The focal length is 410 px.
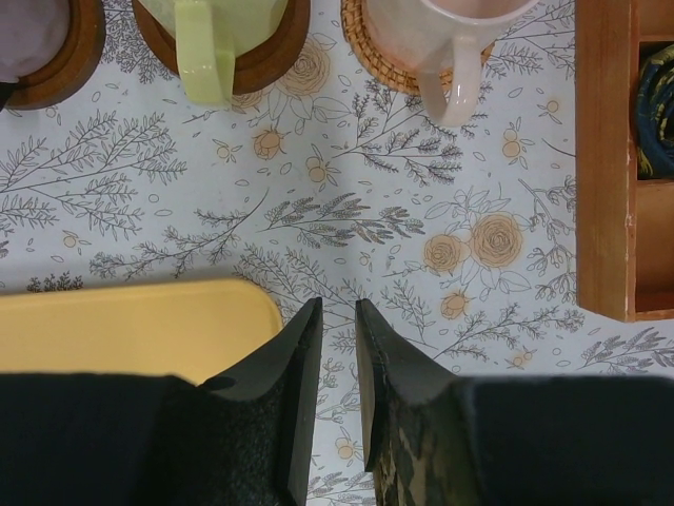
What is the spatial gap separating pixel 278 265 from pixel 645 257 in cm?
27.1

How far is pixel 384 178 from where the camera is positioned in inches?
11.21

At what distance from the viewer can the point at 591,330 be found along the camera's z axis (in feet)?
1.020

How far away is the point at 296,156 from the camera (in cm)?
27.8

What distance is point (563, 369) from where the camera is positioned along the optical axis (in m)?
0.315

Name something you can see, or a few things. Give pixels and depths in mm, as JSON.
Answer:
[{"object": "brown coaster", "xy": [269, 58], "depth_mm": 259}, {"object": "orange compartment box", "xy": [603, 159], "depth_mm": 268}, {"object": "flat yellow tray", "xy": [126, 327], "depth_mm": 277}]

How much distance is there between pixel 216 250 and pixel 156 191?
55 mm

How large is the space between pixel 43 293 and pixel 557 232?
0.356 meters

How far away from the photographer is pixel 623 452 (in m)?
0.030

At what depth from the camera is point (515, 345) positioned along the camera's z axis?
0.307 m

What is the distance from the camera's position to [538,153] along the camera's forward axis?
29.3 centimetres

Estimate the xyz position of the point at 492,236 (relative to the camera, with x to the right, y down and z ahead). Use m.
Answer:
(0.109, -0.015, 0.296)

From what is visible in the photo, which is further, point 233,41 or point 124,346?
point 124,346

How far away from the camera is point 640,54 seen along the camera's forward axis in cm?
25.1

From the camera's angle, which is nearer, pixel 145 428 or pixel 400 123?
pixel 145 428

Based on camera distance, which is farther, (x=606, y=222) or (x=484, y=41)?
(x=606, y=222)

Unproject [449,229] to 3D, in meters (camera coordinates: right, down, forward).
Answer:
(0.077, -0.020, 0.293)

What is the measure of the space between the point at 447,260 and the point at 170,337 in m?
0.200
